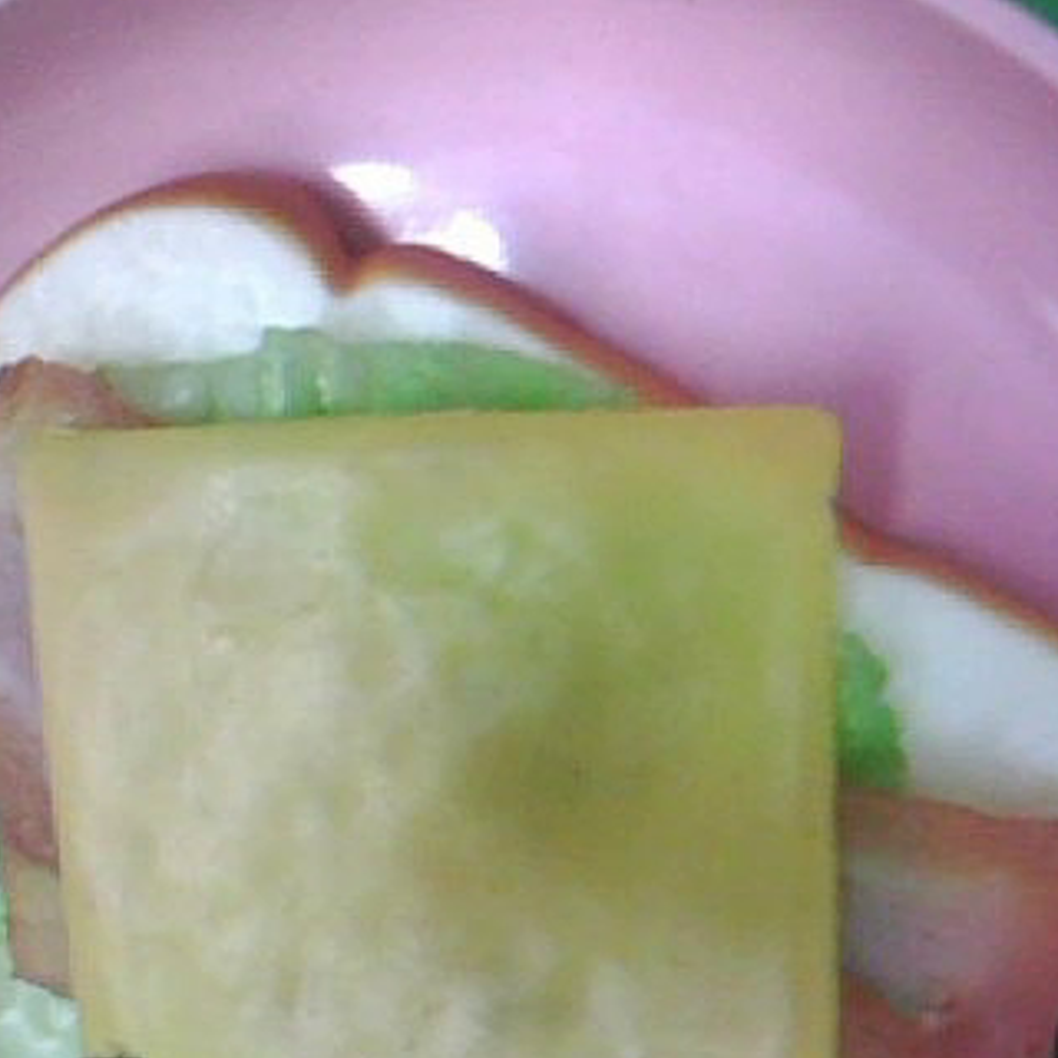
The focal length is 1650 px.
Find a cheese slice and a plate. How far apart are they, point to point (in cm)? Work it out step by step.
Cheese slice: pixel (444, 729), depth ≈ 16.6 cm
Plate: pixel (891, 209), depth ≈ 17.4 cm
Gap across the image ≈ 7.2 cm
Depth gap = 17.4 − 16.6 = 0.8 cm
Total distance = √(gap across the image² + depth gap²) = √(7.2² + 0.8²) = 7.2 cm
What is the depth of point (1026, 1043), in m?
0.171
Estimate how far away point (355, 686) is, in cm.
16.7
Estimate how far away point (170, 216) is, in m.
0.173
